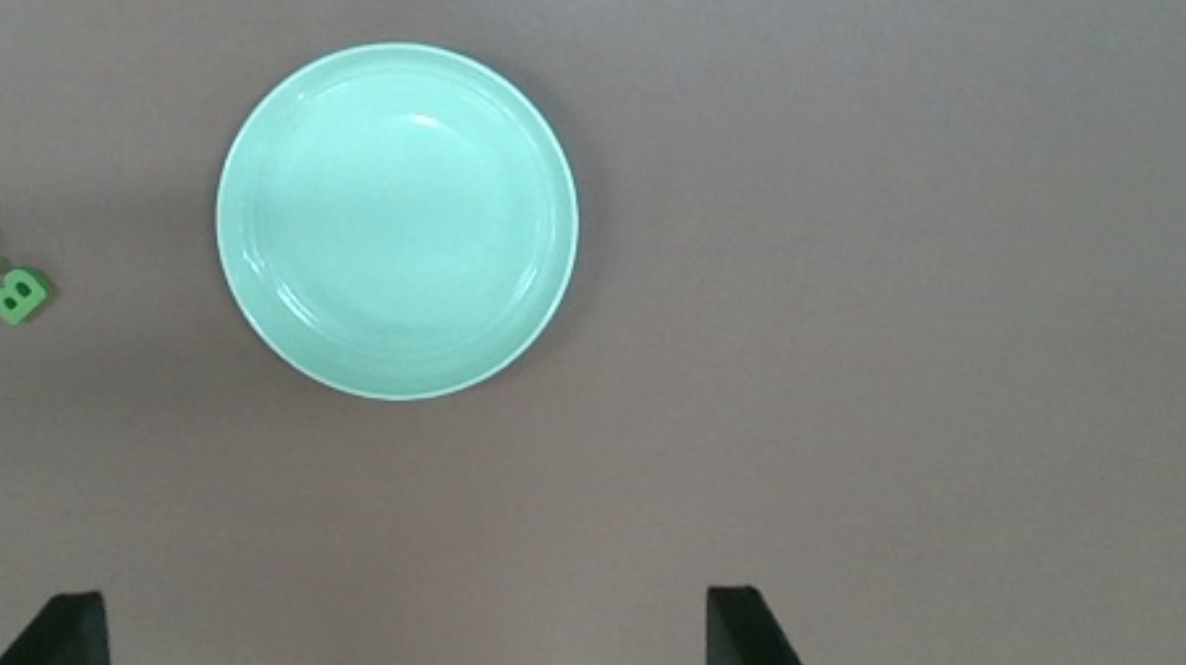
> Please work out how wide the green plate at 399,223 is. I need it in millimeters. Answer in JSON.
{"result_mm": 198}
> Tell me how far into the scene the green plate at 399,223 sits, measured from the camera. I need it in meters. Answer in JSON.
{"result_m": 0.573}
